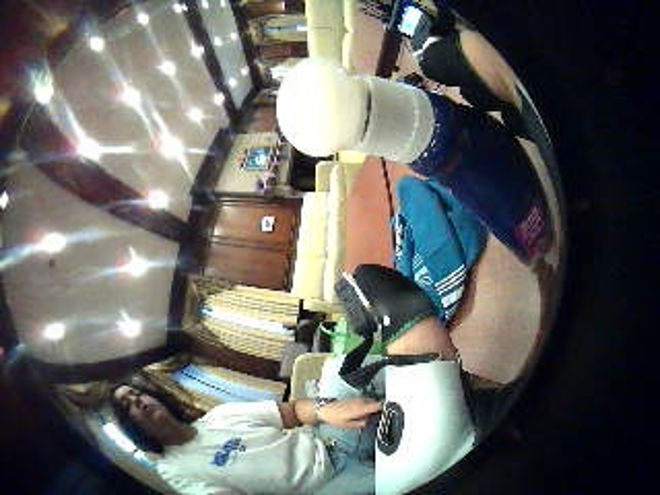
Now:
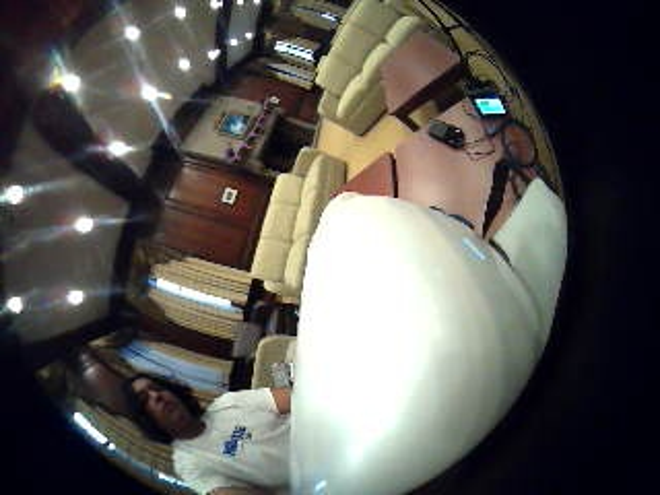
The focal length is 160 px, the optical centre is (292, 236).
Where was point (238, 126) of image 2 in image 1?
[261, 159]
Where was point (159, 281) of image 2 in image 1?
[213, 311]
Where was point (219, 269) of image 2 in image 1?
[266, 293]
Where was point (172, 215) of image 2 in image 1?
[218, 250]
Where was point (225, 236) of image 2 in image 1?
[269, 261]
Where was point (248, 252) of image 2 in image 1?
[291, 274]
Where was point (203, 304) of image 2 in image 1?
[253, 328]
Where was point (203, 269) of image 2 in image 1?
[251, 295]
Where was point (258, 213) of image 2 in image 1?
[295, 235]
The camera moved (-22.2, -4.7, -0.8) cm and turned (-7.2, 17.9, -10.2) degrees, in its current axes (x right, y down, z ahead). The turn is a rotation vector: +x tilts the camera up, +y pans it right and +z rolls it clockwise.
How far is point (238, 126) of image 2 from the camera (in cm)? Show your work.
Same point in image 1: (261, 159)
Lens distortion: too large to triangulate
Depth by eye ≈ 344.0 cm
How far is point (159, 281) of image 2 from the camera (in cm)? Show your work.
Same point in image 1: (213, 311)
Lens distortion: too large to triangulate
Depth by eye ≈ 279.4 cm
